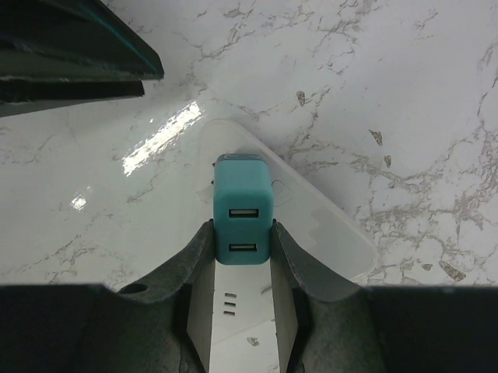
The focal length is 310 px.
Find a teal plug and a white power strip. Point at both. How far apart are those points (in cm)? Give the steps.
Teal plug: pixel (243, 194), depth ≈ 12.9 cm
White power strip: pixel (319, 233), depth ≈ 22.0 cm
Gap in the image plane ≈ 6.2 cm
Depth gap = 22.0 - 12.9 = 9.1 cm
Straight-line distance = √(gap in the image plane² + depth gap²) = √(6.2² + 9.1²) = 11.0 cm
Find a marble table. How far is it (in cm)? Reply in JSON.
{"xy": [405, 93], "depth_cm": 21.8}
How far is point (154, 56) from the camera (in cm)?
15.1
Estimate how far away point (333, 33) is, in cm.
20.9
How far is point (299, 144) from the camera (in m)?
0.219
